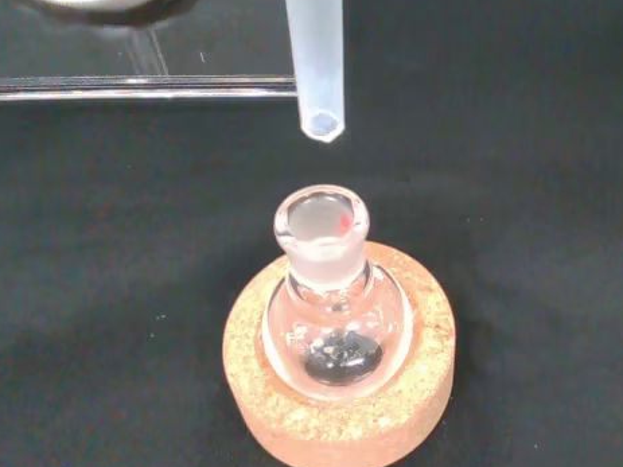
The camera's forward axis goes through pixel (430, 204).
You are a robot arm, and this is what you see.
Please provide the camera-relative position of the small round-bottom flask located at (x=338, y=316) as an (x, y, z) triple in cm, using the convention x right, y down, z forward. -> (-2.8, 3.5, 25.3)
